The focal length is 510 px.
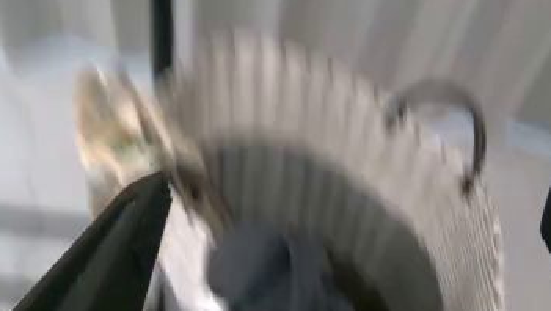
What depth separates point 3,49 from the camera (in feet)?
4.103

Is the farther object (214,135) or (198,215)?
(214,135)

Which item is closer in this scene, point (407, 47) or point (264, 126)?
point (264, 126)

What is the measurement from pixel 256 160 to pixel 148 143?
37.7cm

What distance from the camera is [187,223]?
0.447 meters

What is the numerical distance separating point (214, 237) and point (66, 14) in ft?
3.326

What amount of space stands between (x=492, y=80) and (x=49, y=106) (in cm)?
102.4

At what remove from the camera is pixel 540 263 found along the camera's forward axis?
106.5cm

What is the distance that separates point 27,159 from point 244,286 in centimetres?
84.8

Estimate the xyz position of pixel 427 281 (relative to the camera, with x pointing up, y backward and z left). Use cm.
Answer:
(-16.6, -64.4, -20.1)

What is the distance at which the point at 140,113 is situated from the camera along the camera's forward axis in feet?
1.423

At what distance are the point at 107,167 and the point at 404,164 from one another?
0.370 meters

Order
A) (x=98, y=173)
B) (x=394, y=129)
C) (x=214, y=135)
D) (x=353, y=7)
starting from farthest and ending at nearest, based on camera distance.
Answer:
(x=353, y=7) > (x=214, y=135) > (x=394, y=129) > (x=98, y=173)

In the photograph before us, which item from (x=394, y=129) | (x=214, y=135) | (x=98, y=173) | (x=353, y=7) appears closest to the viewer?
(x=98, y=173)

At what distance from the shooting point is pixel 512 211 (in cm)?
115.9

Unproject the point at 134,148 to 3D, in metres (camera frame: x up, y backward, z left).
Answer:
(0.005, -0.436, 0.116)

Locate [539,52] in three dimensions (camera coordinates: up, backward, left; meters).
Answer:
(0.232, -1.116, -0.593)

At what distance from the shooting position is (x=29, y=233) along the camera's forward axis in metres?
0.946

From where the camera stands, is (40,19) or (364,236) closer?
(364,236)

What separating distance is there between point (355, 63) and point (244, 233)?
0.916m

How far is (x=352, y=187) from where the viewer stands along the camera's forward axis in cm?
74.0

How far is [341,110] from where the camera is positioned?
27.25 inches

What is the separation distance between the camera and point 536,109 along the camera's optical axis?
1.260 m
